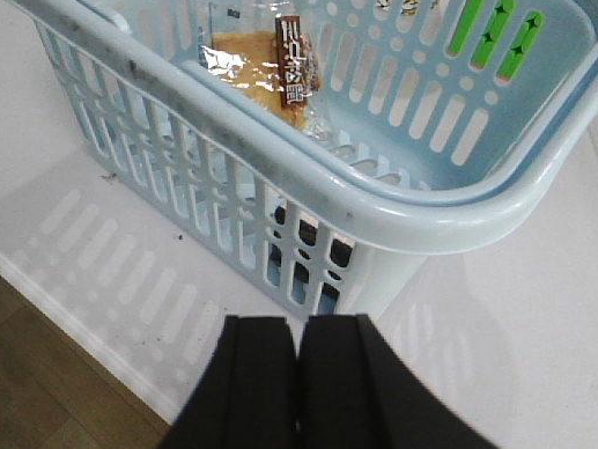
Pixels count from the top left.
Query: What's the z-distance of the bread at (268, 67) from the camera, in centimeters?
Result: 40.5 centimeters.
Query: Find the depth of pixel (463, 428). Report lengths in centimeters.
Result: Estimated at 7.7 centimeters.
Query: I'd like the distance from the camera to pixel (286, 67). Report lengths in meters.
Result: Approximately 0.403 meters.
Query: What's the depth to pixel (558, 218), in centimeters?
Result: 44.9 centimeters.
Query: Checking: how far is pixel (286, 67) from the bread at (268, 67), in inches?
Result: Just about 0.5 inches.
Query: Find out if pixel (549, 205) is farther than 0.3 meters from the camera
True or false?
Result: True.
